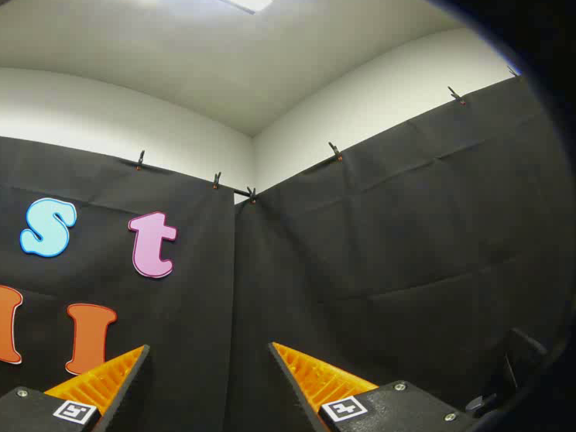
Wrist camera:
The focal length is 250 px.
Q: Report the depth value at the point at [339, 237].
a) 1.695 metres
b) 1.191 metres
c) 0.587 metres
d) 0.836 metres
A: d
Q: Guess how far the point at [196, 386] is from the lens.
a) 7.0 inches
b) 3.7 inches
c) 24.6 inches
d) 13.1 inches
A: c
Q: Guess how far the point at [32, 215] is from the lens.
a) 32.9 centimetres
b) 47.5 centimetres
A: b
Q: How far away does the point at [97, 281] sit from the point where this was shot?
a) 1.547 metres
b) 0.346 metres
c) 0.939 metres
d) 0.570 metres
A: d
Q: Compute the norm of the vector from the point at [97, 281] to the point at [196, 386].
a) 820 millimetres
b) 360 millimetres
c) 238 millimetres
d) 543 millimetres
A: d
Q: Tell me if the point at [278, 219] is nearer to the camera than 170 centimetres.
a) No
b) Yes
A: b
